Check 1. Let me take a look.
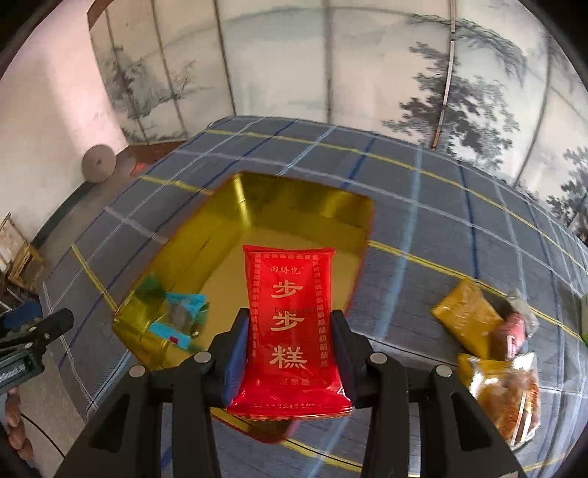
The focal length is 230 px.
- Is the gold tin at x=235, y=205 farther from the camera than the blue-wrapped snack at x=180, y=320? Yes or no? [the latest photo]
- yes
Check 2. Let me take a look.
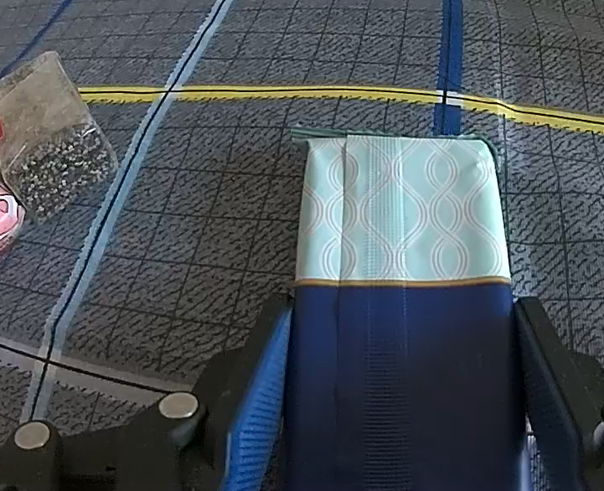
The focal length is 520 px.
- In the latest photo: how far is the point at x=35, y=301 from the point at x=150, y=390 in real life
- Around 5.1 cm.
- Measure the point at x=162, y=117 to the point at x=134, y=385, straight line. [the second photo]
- They're about 9.7 cm apart.
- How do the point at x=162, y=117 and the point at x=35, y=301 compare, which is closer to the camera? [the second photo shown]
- It looks like the point at x=35, y=301 is nearer.
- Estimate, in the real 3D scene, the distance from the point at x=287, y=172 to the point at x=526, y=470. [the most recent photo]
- Somewhere around 10.8 cm.
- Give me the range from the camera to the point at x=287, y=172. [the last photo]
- 15.8 cm or so.
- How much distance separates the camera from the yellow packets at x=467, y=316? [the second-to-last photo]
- It's roughly 16.4 cm from the lens.
